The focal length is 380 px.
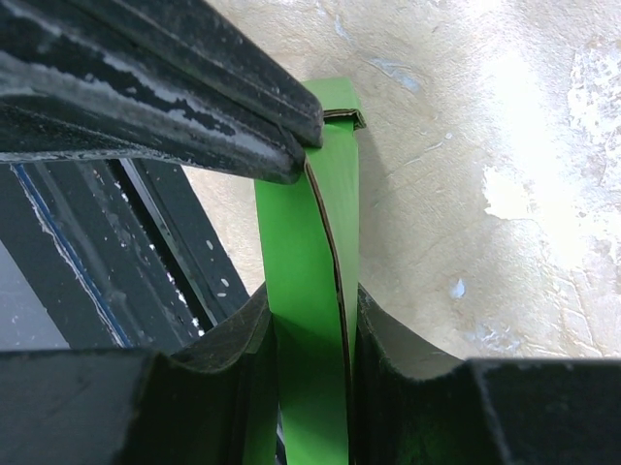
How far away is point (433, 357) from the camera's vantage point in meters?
0.073

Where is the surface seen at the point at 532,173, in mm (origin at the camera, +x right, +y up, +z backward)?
(88, 26, -155)

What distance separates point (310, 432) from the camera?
11.0 cm

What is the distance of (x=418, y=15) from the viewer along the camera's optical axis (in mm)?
148

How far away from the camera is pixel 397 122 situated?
0.163 meters

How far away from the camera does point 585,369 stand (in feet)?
0.107

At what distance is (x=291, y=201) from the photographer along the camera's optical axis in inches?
3.47

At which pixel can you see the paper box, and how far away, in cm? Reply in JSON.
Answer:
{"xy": [309, 252], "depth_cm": 9.2}

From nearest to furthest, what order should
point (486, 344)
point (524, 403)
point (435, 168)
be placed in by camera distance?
point (524, 403) → point (435, 168) → point (486, 344)

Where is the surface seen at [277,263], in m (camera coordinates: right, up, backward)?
(-0.010, -0.006, -0.096)

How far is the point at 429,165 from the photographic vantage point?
0.544 feet

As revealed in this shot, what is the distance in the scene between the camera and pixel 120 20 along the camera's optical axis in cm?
4.1

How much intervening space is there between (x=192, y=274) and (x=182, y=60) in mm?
199

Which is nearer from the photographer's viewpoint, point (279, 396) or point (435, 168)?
point (279, 396)

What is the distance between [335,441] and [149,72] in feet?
0.339

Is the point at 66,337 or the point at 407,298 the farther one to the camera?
the point at 66,337

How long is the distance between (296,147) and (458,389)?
0.042 meters

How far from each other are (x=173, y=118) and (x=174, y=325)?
215mm
